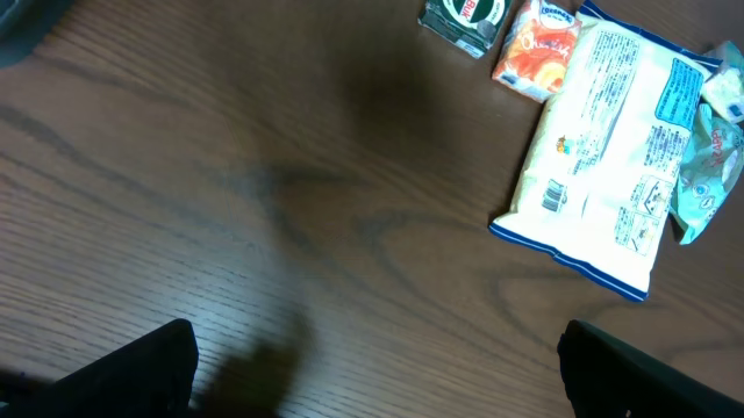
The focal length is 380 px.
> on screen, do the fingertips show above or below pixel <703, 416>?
above
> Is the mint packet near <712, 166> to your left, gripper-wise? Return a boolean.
false
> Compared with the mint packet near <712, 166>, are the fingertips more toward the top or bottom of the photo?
bottom
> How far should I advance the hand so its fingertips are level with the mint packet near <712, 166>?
24.5 centimetres
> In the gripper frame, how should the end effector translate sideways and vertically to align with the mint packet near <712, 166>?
right by 30.0 centimetres; down by 3.9 centimetres
